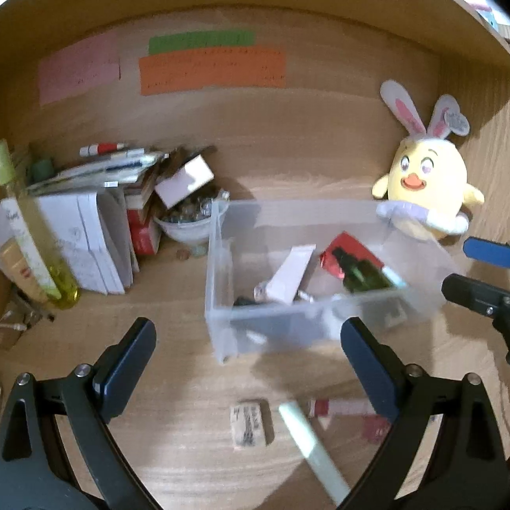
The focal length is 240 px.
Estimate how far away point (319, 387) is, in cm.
18.1
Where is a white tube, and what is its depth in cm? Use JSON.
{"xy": [290, 274], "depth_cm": 26.6}
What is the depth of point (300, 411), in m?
0.15
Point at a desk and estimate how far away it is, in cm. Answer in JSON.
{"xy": [178, 451], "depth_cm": 13.6}
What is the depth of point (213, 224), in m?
0.24
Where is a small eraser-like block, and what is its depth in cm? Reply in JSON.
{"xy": [252, 428], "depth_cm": 14.7}
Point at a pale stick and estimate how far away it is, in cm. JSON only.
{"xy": [312, 447], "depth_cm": 12.9}
